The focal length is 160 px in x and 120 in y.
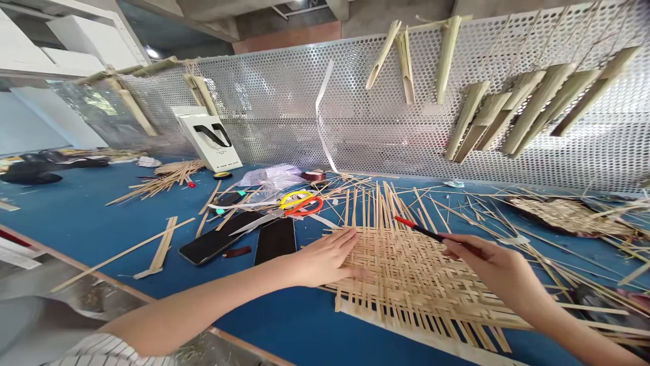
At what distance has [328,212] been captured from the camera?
420 millimetres

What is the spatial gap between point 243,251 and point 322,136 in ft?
1.690

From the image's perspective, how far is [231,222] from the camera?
1.257ft

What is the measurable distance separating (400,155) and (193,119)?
2.544 ft

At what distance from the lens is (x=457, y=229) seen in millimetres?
358

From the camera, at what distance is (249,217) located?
401 millimetres

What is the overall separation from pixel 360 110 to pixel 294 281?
662 millimetres

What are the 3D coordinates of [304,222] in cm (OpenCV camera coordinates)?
(-5.6, 12.8, 38.5)

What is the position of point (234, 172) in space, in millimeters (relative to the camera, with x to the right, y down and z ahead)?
(-425, -63, 731)

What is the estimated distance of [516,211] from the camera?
0.410m

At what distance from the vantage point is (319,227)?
1.200ft

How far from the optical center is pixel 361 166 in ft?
2.166

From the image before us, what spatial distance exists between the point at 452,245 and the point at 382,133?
21.45 inches

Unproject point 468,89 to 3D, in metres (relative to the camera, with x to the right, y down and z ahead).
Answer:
(0.349, -0.306, 0.397)

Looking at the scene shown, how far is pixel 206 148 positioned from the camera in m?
0.625

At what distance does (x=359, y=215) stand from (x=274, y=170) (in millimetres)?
338

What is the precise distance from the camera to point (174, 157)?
1.060 meters

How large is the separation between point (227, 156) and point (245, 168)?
11.1 centimetres
